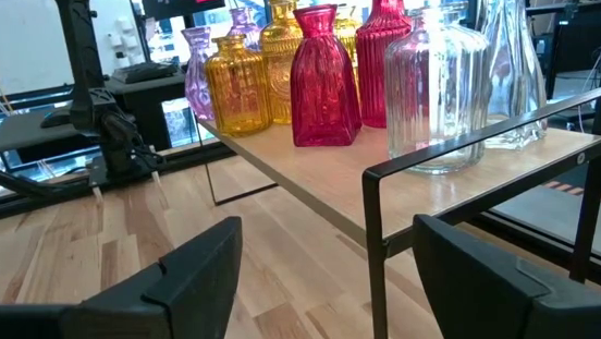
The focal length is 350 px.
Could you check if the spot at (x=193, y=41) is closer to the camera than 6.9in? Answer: no
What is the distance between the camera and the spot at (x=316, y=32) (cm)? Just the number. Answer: 28.2
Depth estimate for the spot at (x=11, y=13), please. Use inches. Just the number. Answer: 98.9
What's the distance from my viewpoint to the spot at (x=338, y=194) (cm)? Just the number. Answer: 21.5
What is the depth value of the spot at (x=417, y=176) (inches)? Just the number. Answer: 8.7
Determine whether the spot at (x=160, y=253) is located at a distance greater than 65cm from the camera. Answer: no
